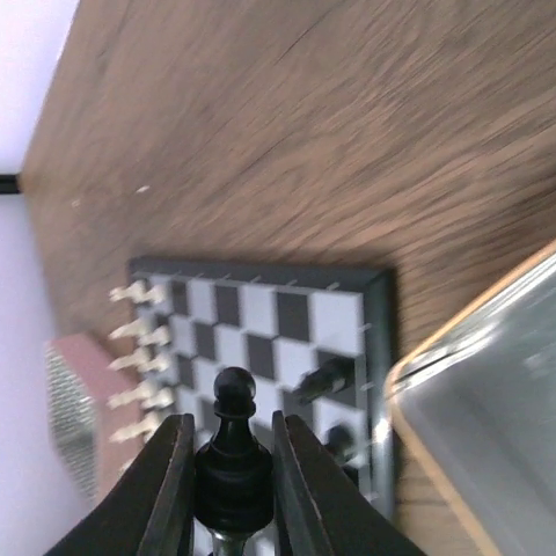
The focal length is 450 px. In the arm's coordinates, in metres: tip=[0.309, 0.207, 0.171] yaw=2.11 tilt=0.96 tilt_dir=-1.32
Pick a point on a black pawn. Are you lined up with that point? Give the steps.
Black pawn: at (234, 440)
Where the gripper would land, going straight down: (233, 441)
Error right in the image ≈ 0.002 m
Error up in the image ≈ 0.001 m
Image right, in the arm's axes = (cos(yaw), sin(yaw)) = (cos(2.11), sin(2.11)) = (-0.513, 0.858)
Image up, in the arm's axes = (-sin(yaw), cos(yaw)) = (-0.858, -0.513)
Move = error right × image right + error up × image up = 0.002 × (-0.513, 0.858) + 0.001 × (-0.858, -0.513) = (-0.002, 0.001) m
Target = tip + move = (0.309, 0.207) + (-0.002, 0.001) = (0.307, 0.208) m
Length of the move = √((-0.002)² + 0.001²) = 0.002 m
Lined up (within 0.02 m)? 0.002 < 0.02, so yes
